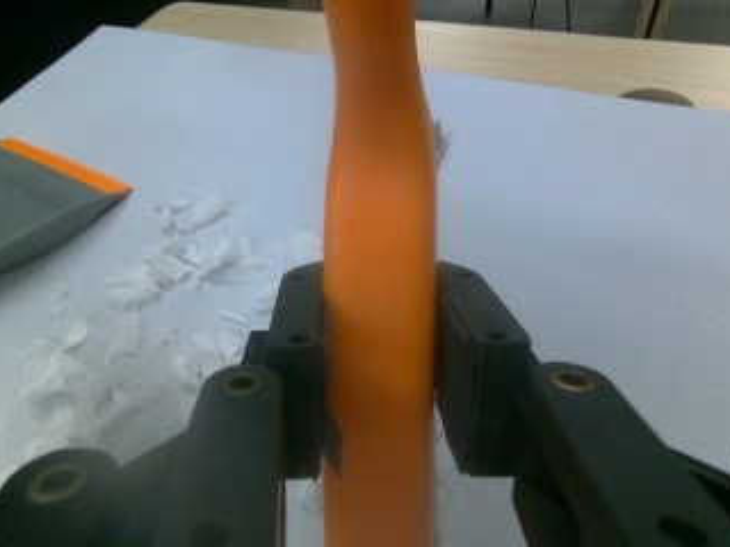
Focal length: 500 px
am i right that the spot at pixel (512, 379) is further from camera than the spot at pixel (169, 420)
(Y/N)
N

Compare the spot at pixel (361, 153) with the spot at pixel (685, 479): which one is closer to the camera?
the spot at pixel (685, 479)

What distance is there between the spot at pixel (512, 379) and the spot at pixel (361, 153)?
1.9 in

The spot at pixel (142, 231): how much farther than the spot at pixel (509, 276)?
2.6 in

